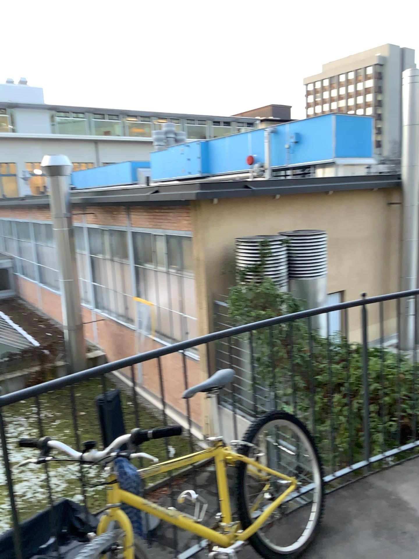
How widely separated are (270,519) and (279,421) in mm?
463

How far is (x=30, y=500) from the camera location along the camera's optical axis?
5.09 feet

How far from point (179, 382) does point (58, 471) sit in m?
0.57

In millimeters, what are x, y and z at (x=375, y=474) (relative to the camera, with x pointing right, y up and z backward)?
(947, -1138, -2627)

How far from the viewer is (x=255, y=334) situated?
7.27 ft

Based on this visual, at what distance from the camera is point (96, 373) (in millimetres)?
1750

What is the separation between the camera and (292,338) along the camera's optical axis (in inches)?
92.3

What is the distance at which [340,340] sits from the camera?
251 centimetres

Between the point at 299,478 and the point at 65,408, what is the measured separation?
46.7 inches

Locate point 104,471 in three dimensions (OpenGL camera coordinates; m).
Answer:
(-0.39, -0.75, -1.76)

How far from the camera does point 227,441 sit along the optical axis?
198 cm

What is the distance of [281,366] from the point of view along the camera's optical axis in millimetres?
2320

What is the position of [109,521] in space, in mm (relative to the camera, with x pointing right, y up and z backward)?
(-328, -818, -1524)

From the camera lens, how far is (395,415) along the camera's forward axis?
2791mm

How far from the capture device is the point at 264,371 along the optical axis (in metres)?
2.26

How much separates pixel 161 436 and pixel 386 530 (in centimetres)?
145

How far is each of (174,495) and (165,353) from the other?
581 mm
